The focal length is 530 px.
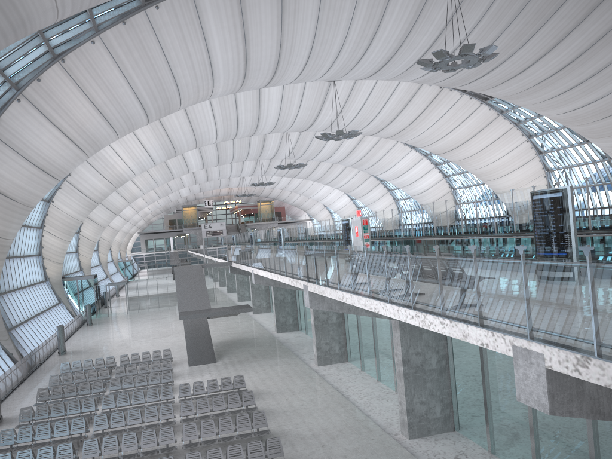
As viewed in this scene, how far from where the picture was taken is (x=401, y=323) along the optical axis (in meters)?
16.1

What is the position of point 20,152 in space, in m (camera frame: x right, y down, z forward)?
(-14.15, -3.80, 26.22)

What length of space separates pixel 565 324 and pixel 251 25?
83.7ft

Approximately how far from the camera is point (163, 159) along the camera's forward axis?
161 feet

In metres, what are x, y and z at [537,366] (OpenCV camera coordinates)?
(2.55, 1.51, 5.84)

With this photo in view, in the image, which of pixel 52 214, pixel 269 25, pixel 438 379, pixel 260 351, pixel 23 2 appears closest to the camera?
pixel 23 2

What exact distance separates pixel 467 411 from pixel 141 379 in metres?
14.0

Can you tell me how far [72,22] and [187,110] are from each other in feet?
71.7

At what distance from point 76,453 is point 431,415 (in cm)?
1078

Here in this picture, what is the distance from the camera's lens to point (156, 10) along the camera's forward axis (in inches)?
963

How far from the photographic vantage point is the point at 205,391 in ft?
70.2

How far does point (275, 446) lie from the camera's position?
14.7 metres

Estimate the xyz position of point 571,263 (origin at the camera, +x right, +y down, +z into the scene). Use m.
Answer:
(2.61, 0.34, 5.22)

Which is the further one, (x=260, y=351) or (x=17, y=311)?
(x=17, y=311)

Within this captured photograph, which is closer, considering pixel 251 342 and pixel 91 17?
pixel 91 17

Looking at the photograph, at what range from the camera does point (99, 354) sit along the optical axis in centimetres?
3267

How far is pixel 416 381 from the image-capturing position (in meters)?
16.1

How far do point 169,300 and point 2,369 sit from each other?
2577 cm

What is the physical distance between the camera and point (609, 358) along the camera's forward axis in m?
4.84

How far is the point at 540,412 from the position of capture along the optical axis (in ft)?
41.0

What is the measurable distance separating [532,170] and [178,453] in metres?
49.3

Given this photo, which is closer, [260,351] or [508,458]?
[508,458]

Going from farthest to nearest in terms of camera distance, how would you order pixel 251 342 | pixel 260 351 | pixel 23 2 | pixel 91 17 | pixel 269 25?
pixel 251 342 → pixel 260 351 → pixel 269 25 → pixel 91 17 → pixel 23 2
